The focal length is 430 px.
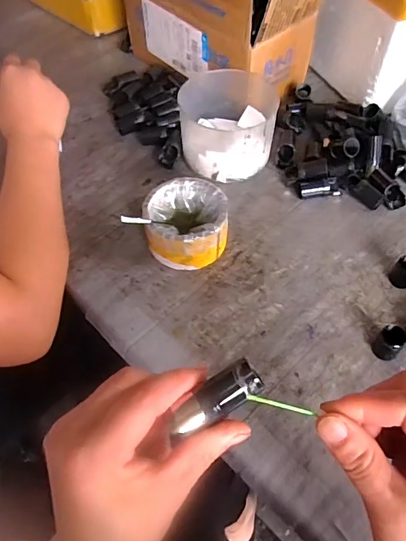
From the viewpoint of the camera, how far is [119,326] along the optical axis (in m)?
0.416

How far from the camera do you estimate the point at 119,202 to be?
1.665ft

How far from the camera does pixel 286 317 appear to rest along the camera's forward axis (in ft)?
1.369

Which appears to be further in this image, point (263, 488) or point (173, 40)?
point (173, 40)

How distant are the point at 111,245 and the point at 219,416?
29.2cm

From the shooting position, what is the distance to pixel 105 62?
676 millimetres

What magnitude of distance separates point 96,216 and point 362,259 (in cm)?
29.6

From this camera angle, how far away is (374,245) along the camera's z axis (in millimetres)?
469

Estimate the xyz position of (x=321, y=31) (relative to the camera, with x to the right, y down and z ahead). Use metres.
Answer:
(0.165, -0.331, 0.611)

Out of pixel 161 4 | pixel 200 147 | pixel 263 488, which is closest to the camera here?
pixel 263 488

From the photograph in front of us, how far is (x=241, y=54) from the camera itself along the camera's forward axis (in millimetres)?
522

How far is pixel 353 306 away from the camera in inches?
16.78

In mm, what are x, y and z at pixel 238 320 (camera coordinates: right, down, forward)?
(35, 50, 419)

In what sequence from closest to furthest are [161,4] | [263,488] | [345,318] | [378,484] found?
[378,484] < [263,488] < [345,318] < [161,4]

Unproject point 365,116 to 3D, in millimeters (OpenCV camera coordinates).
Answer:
(203, -191, 542)

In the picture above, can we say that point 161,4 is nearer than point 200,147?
No

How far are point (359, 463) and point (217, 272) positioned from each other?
271 mm

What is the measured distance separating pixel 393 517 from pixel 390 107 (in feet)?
1.727

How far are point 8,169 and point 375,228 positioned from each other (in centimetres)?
40.6

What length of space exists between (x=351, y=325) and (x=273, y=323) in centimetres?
7.6

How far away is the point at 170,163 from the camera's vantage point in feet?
1.777

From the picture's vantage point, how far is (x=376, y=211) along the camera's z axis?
0.499 meters

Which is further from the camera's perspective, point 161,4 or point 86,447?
point 161,4
